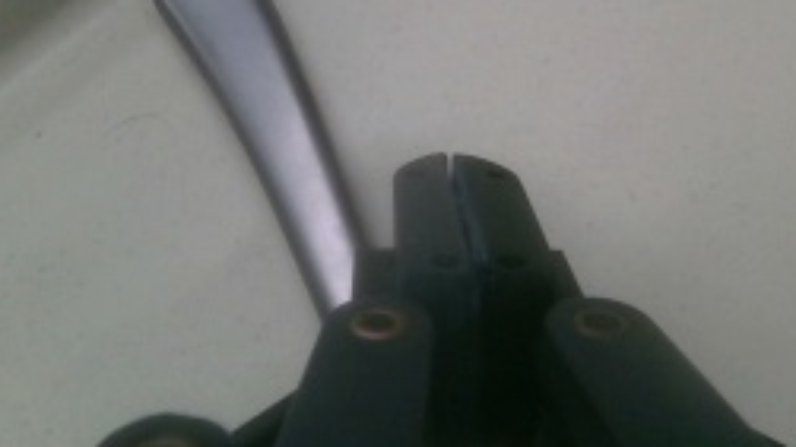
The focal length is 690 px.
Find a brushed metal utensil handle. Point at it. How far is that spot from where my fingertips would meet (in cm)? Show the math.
Where the fingertips would meet: pixel (442, 217), depth ≈ 11.4 cm
Brushed metal utensil handle: pixel (214, 1), depth ≈ 12.5 cm
Ahead = object depth - fingertip depth = 12.5 - 11.4 = 1.1 cm
Right of the fingertips ≈ -4.0 cm
Down from the fingertips ≈ -3.8 cm
Straight-line distance = sqrt(ahead^2 + right^2 + down^2) = sqrt(1.1^2 + (-4.0)^2 + (-3.8)^2) = 5.6 cm
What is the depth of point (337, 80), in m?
0.124
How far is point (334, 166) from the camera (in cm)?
11.8
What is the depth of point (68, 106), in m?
0.123
